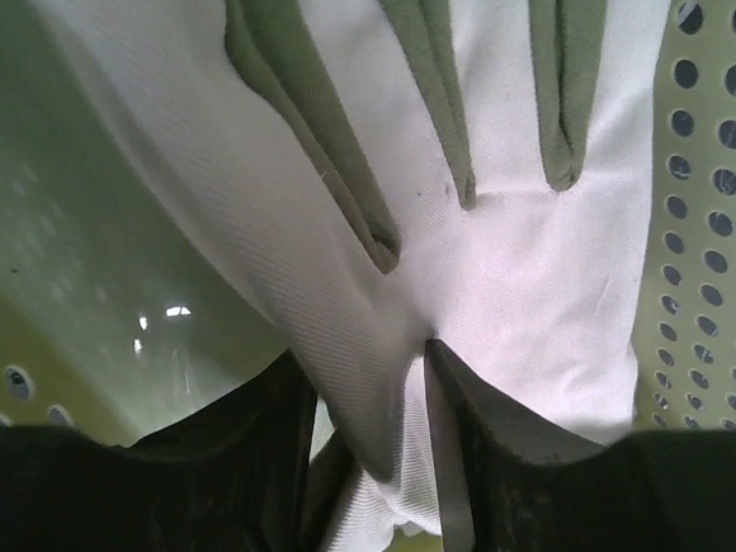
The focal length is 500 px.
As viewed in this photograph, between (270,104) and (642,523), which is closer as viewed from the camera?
(642,523)

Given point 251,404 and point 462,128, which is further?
point 462,128

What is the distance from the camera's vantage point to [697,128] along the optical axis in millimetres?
133

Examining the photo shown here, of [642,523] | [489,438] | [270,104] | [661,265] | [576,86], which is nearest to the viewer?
[642,523]

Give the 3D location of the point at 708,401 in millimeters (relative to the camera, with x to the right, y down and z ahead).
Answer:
(127, 47, 181)

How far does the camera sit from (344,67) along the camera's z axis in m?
0.11

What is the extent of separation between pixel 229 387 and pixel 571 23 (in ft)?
0.44

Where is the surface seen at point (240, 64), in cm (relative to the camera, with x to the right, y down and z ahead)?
(-2.4, -4.1, 9.6)

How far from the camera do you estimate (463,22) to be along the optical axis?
109 mm

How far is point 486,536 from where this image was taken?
66mm

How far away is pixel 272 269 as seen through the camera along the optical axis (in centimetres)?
10.2

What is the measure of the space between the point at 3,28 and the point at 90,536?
0.338ft

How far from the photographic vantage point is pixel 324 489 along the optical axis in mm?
127

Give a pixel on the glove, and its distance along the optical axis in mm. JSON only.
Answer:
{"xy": [485, 269], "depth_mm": 150}

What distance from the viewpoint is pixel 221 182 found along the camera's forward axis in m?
0.09

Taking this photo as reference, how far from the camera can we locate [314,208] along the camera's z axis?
11.1 centimetres

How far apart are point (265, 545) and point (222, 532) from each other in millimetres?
22

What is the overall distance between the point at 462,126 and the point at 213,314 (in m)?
0.08
